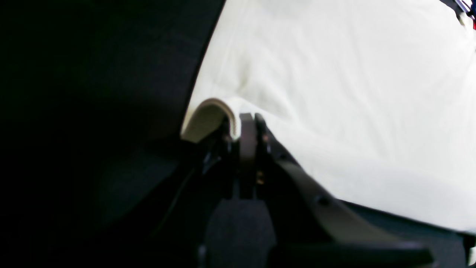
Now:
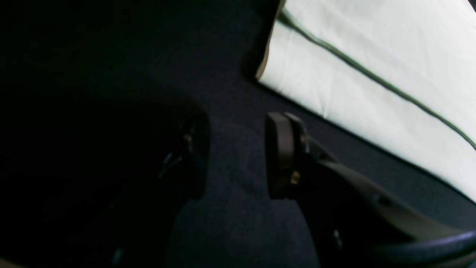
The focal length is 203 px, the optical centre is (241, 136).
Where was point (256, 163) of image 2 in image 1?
hidden
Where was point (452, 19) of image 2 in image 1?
[380, 13]
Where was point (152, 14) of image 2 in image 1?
[85, 35]
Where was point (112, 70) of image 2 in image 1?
[48, 91]
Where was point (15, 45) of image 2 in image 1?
out of view
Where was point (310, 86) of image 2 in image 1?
[245, 87]
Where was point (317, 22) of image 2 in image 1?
[248, 28]
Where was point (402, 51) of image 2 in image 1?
[332, 46]
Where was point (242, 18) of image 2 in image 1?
[175, 31]
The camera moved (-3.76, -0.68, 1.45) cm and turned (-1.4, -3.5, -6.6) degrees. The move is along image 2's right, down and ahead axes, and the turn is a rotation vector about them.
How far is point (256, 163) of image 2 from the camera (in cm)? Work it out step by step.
Match in image 1: hidden, so can't triangulate
Depth ≈ 14.7 cm
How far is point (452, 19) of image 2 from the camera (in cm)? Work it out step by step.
Match in image 1: (380, 13)
Lens distortion: too large to triangulate
Depth ≈ 25.0 cm
